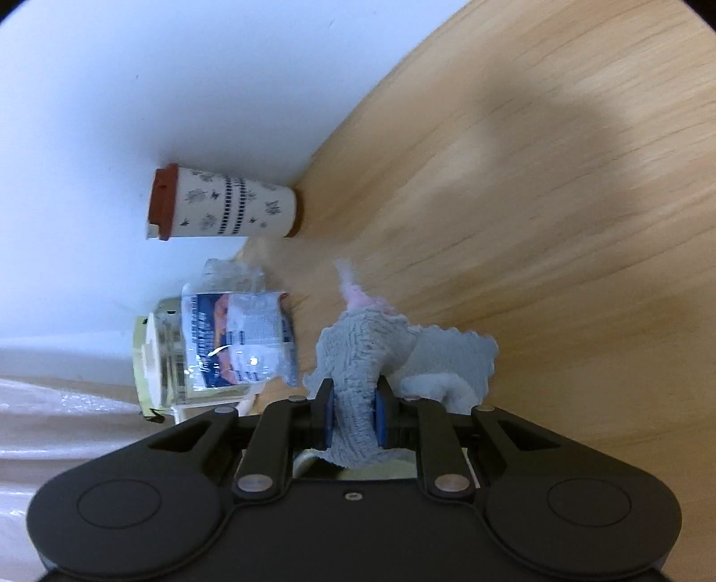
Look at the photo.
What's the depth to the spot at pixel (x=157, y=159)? 30.8 cm
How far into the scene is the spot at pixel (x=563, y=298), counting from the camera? 16.4 cm
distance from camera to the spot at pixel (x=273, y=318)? 41.2 cm
